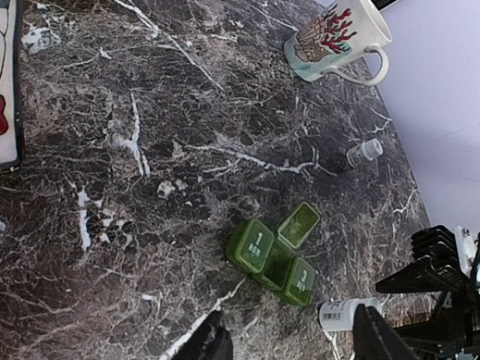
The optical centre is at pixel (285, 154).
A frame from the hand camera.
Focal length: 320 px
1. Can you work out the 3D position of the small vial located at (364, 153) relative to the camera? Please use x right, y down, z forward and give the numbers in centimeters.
11.3, -0.3, 44.9
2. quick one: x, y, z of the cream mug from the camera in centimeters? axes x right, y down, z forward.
8.3, -16.1, 37.9
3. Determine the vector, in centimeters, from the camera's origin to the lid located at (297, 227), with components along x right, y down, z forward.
1.0, 6.4, 27.9
